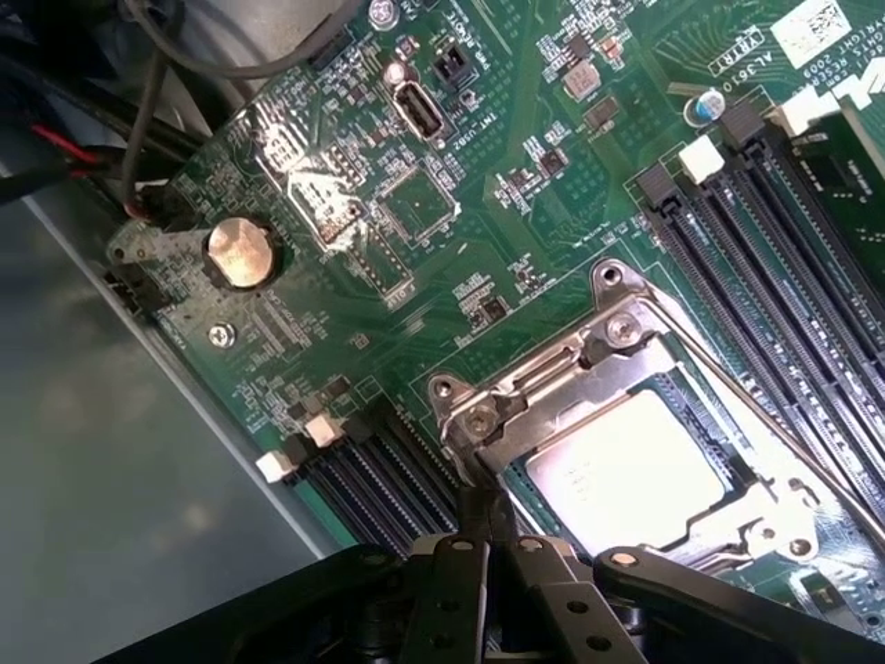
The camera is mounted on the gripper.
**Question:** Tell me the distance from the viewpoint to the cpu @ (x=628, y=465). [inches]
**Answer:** 5.8 inches

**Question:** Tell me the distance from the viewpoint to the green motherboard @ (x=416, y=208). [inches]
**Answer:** 5.8 inches

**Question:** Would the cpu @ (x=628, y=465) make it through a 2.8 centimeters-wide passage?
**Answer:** nope

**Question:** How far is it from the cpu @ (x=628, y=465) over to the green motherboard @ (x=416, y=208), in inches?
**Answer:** 3.6 inches

